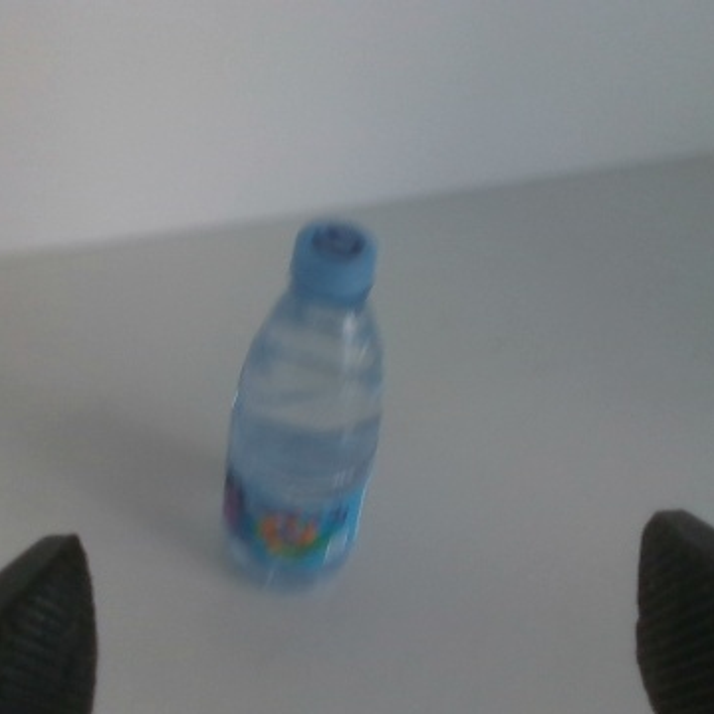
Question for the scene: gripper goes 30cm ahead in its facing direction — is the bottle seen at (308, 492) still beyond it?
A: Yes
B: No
B
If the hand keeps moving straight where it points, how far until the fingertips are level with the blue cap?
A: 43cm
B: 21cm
B
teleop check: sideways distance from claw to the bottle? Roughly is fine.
2cm to the left
